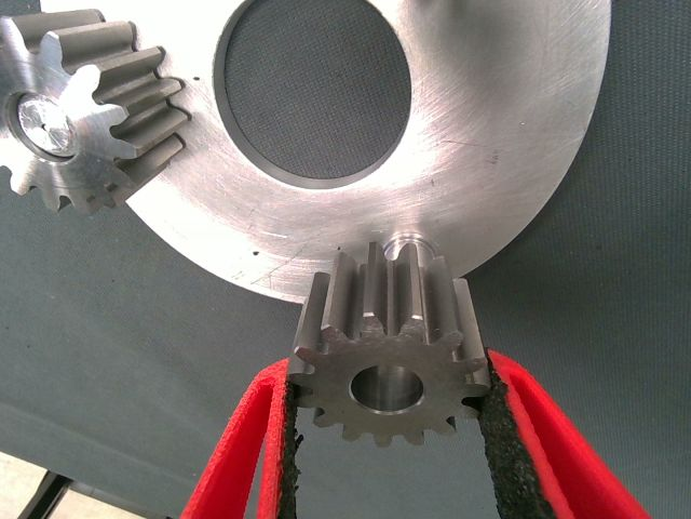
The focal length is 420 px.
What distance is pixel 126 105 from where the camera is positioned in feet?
0.295

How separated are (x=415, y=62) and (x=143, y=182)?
0.072 metres

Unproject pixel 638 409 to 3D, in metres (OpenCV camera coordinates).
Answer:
(0.117, 0.057, 0.165)

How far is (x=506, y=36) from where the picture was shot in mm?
95

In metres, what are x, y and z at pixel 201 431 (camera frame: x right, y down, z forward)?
(-0.075, 0.084, 0.212)

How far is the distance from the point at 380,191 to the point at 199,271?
76 millimetres

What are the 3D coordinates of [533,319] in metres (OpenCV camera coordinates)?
(0.066, 0.018, 0.146)

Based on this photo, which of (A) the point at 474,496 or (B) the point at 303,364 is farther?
(A) the point at 474,496

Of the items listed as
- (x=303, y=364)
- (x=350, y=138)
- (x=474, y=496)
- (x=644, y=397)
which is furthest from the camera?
(x=474, y=496)

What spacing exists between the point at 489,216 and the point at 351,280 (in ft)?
0.172

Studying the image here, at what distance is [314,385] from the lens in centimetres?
8.6

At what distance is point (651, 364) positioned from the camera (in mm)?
151

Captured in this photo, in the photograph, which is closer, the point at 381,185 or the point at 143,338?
the point at 381,185

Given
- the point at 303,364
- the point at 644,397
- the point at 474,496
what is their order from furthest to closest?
the point at 474,496, the point at 644,397, the point at 303,364

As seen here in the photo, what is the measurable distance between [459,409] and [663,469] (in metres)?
0.163

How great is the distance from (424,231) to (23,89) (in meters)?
0.104

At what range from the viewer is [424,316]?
82 mm

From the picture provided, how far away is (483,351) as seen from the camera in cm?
8.0

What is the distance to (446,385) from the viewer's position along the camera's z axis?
0.084m

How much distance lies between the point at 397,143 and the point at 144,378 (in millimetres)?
162

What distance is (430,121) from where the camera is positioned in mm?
109

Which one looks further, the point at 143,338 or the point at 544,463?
the point at 143,338

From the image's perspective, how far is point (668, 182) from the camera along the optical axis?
114mm
